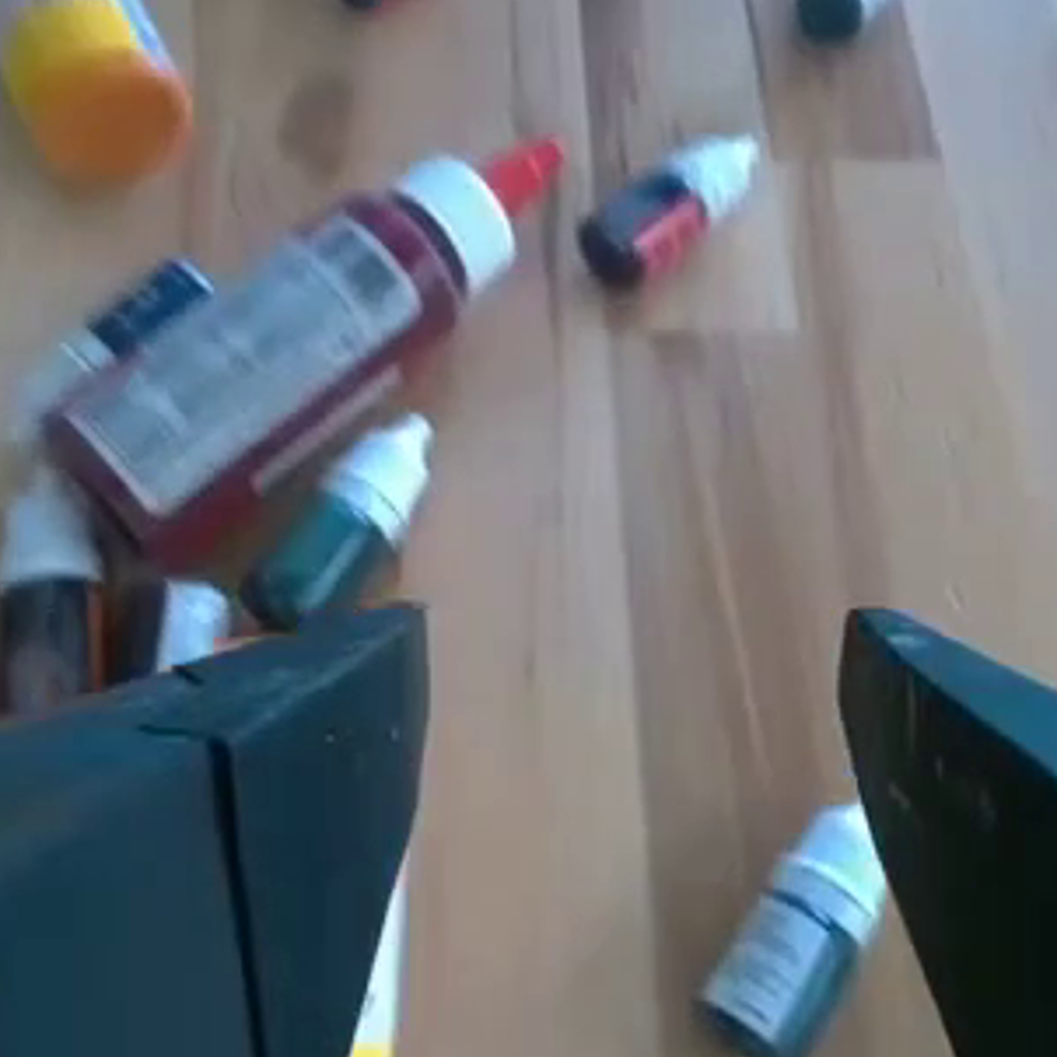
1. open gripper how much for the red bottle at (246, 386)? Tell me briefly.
Close to 3.4 centimetres.
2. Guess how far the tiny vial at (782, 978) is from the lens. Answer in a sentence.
Its depth is about 17.9 centimetres.
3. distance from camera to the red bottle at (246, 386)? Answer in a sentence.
That's 20.3 centimetres.
